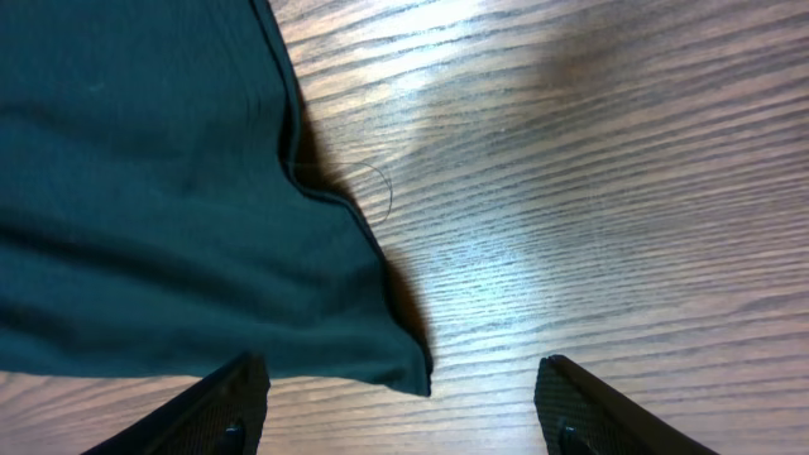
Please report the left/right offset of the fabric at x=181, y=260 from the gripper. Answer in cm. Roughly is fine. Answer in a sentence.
The lateral move that lines the hand up with the fabric at x=181, y=260 is 12 cm left.
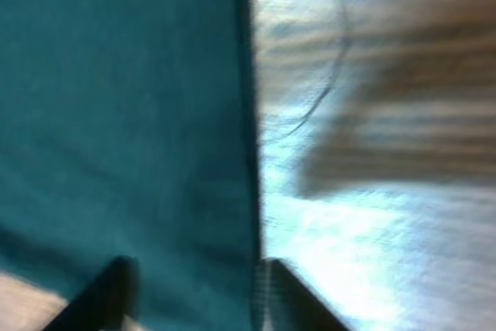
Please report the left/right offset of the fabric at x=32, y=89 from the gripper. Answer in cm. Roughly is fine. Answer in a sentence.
The lateral move that lines the hand up with the fabric at x=32, y=89 is 6 cm left.
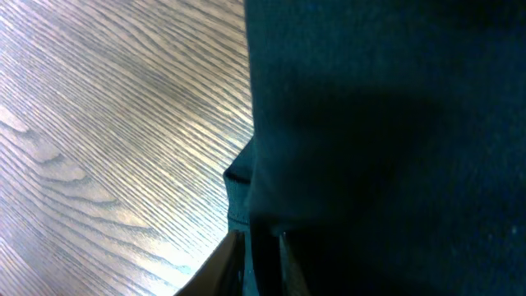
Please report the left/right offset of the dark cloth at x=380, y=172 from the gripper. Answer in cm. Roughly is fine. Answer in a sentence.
The lateral move that lines the hand up with the dark cloth at x=380, y=172 is 6 cm right.
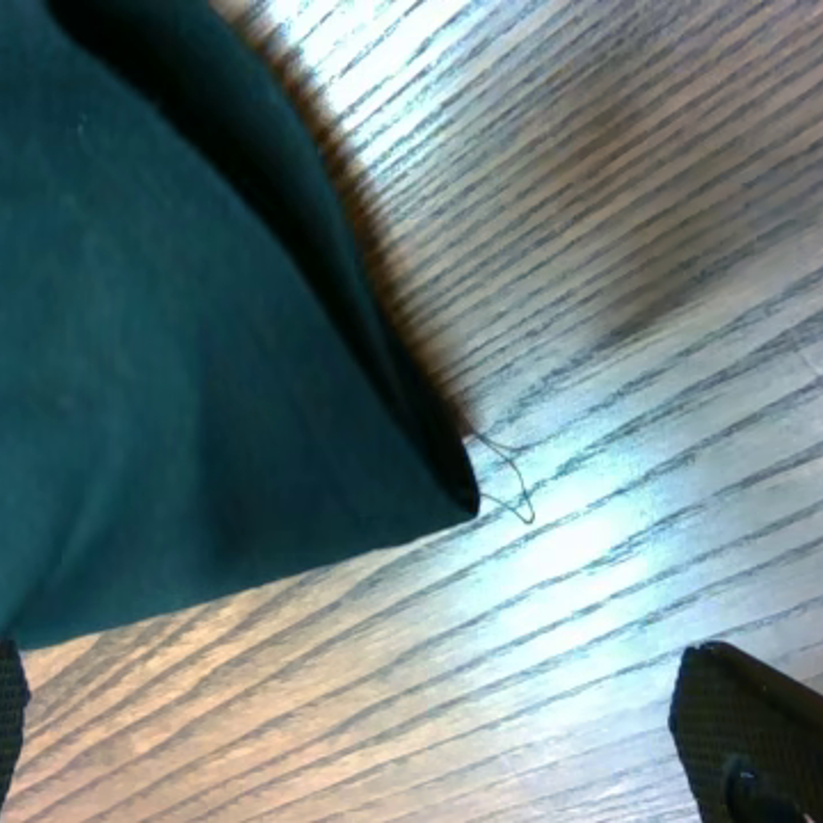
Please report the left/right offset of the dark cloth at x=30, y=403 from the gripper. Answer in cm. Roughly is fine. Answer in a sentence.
The lateral move that lines the hand up with the dark cloth at x=30, y=403 is 7 cm left.
